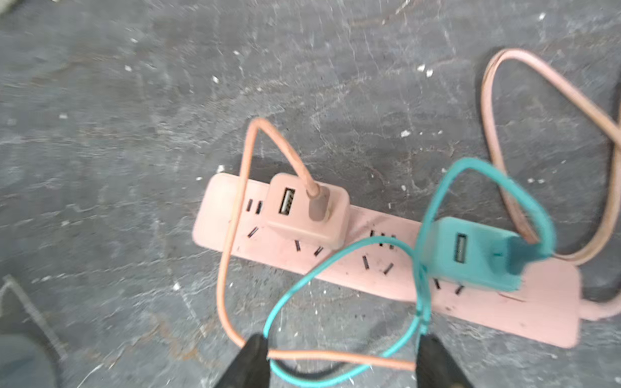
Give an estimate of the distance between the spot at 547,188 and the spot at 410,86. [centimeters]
Around 12.0 centimeters.
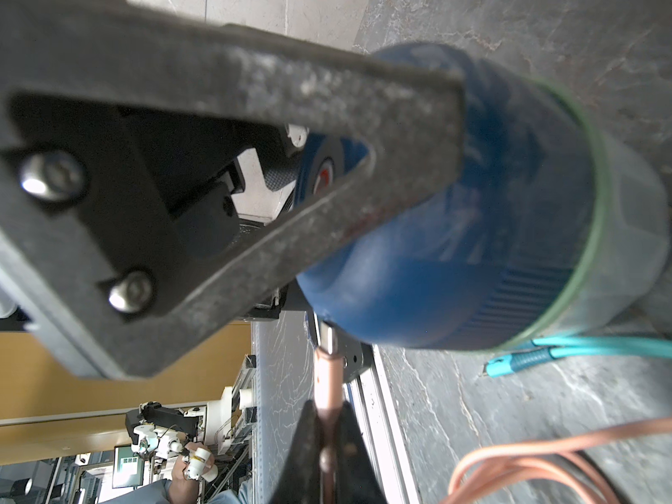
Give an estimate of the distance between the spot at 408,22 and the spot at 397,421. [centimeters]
Around 31.2 centimeters.
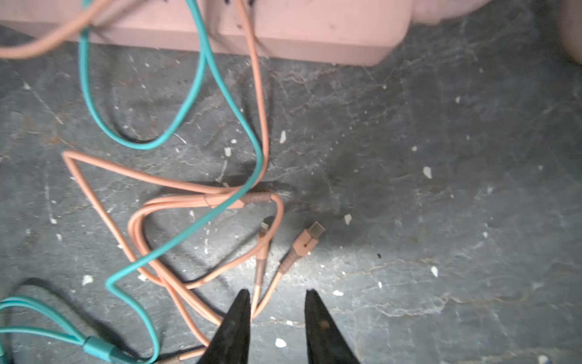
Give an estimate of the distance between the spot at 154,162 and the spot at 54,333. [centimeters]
Around 15.0 centimeters.
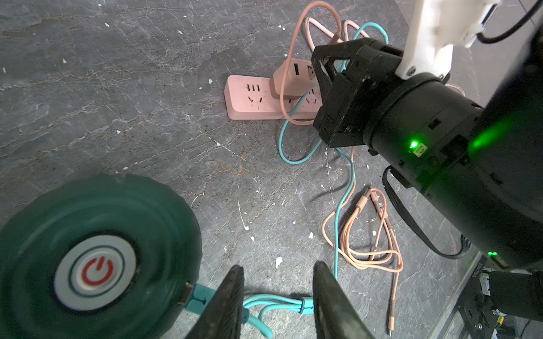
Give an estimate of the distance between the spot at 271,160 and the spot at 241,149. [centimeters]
Around 4.0 centimeters.
